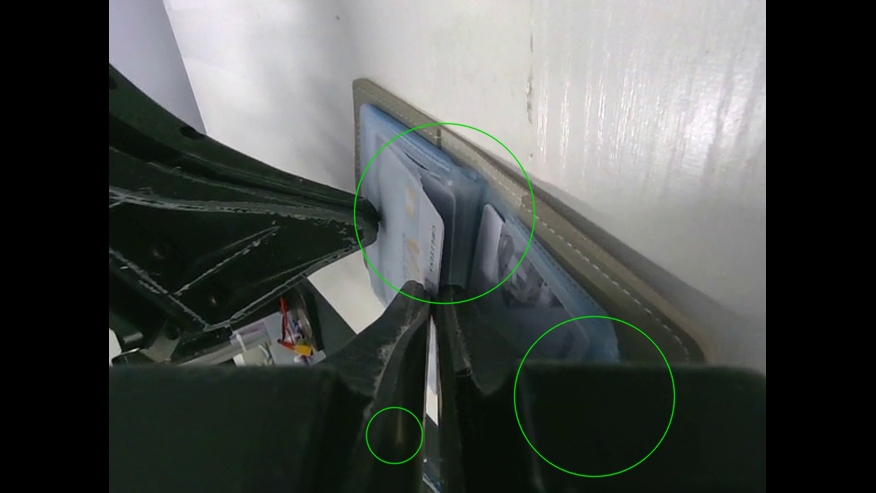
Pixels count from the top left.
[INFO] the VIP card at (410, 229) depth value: 16 cm
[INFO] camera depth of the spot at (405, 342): 9 cm
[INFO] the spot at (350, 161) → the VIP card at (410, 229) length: 8 cm
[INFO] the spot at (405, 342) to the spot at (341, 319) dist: 27 cm
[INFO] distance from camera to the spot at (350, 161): 22 cm
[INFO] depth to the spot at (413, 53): 15 cm
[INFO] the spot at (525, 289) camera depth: 13 cm
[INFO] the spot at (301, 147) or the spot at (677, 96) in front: the spot at (677, 96)
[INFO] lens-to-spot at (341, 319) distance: 34 cm
